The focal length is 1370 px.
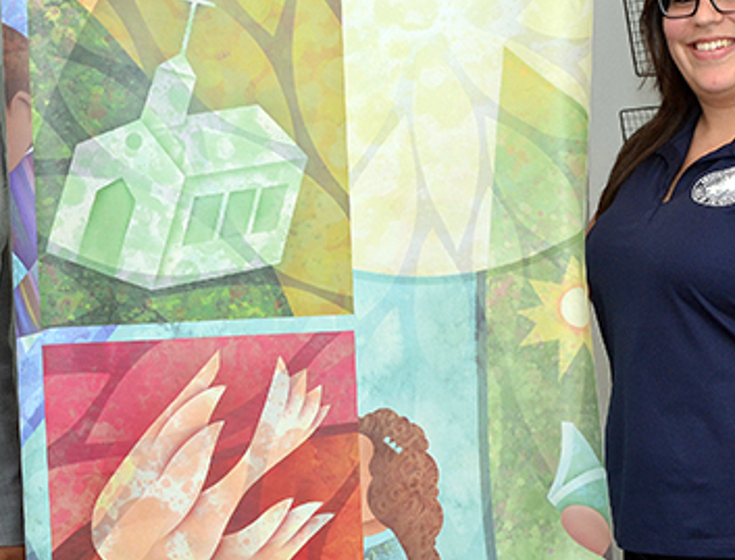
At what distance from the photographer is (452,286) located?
1.61 metres

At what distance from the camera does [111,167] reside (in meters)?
1.57

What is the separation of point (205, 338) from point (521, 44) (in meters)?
0.51

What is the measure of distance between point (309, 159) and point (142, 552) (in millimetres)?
490

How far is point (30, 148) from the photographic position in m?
1.56

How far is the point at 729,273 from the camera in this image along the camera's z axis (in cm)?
145

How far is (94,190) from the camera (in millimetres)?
1566

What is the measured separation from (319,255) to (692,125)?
1.55 feet

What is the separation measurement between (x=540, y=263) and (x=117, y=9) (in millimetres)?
575

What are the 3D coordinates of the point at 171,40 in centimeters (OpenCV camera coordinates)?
(-23, -28, 157)

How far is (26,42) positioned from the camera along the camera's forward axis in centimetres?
155

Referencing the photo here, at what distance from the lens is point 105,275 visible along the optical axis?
1568 millimetres

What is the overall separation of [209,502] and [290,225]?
13.0 inches

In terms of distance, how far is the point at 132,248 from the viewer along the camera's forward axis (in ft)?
5.15

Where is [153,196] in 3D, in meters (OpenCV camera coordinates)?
(-0.25, -0.10, 1.57)

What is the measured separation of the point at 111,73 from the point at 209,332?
32 centimetres

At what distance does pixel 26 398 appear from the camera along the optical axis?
1.57 meters

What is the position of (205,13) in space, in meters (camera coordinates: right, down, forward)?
(-0.19, -0.31, 1.57)
